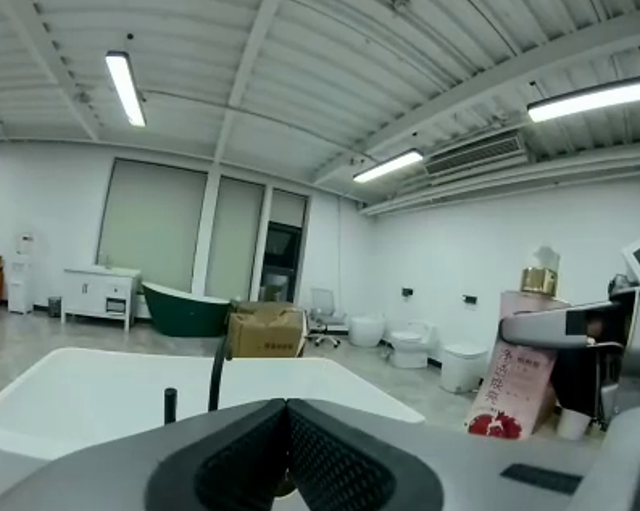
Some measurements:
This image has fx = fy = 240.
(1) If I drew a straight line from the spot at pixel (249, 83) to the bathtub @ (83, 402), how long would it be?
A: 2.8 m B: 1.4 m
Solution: A
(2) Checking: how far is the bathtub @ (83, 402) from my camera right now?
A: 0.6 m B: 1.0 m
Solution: A
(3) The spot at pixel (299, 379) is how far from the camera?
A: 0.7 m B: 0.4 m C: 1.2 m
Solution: C
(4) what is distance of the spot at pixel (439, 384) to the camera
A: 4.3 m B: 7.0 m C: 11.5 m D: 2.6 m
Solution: D
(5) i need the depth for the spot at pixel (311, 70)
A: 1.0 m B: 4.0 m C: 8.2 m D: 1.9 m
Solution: D
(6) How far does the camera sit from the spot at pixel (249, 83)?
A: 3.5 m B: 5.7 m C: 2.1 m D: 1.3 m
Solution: C
